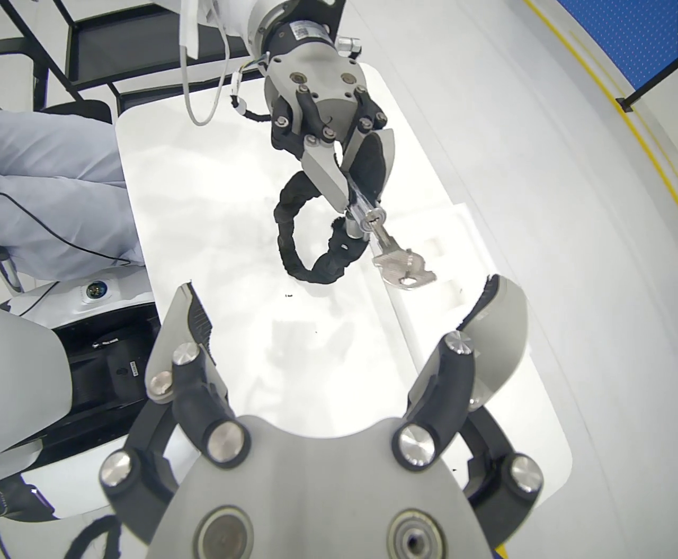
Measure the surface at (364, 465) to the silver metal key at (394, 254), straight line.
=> 0.114 metres.
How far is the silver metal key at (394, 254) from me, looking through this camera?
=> 0.152 metres.
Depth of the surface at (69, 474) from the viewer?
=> 0.519 metres.
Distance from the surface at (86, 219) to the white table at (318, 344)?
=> 0.554 metres.
